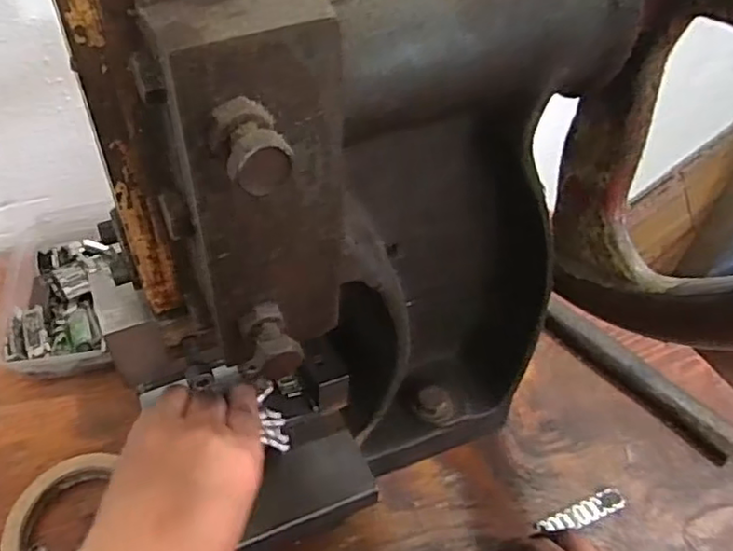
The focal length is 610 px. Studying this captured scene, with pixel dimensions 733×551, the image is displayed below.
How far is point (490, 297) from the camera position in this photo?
1.388ft

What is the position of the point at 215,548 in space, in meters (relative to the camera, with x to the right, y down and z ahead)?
(-0.068, 0.121, 0.265)

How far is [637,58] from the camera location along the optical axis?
1.048 ft

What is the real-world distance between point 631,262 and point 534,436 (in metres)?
0.17

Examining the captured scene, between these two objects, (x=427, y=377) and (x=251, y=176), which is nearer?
(x=251, y=176)

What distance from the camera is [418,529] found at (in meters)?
0.42

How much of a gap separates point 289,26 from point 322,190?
0.06m

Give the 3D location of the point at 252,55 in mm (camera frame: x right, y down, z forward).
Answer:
(-32, -60, 165)

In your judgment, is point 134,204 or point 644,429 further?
point 644,429

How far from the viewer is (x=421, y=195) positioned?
0.34 metres

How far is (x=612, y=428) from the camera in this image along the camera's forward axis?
0.49m

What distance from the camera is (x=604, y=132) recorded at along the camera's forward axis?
350 millimetres

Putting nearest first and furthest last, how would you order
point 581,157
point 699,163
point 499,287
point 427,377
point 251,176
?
point 251,176 → point 581,157 → point 499,287 → point 427,377 → point 699,163

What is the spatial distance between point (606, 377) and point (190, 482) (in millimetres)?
368

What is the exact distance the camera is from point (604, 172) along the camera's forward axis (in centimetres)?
36.1

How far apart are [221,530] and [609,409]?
33.7cm

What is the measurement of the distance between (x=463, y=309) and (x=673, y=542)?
198 millimetres

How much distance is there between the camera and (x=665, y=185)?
101.2cm

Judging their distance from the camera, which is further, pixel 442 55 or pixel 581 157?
pixel 581 157

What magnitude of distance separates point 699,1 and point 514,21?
87 mm

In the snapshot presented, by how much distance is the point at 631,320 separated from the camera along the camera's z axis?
37.4 centimetres

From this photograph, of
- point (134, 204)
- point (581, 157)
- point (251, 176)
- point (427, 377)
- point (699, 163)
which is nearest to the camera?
point (251, 176)

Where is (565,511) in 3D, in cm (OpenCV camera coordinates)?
(12.9, 15.8, 43.5)
